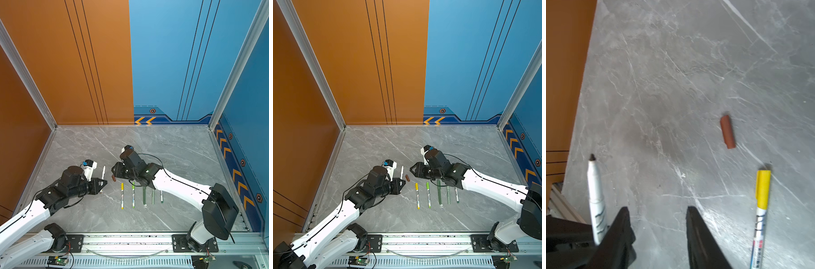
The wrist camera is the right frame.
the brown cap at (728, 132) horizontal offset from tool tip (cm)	right: 9.6
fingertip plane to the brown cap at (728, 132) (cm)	14.1
